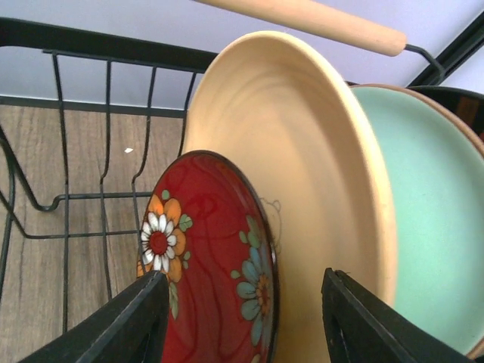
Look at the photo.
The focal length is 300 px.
### How far off is the wooden handle from the fingertips in each gripper direction (m)? Just the number. Use signs: + is right and down and forward.
0.041, -0.087, 0.140

### Is the dark red plate @ (206, 234) beyond where the jaws end up after a 0.2m advance along their pointing direction?
no

### right shift needed to reach the dark red plate @ (206, 234)?
no

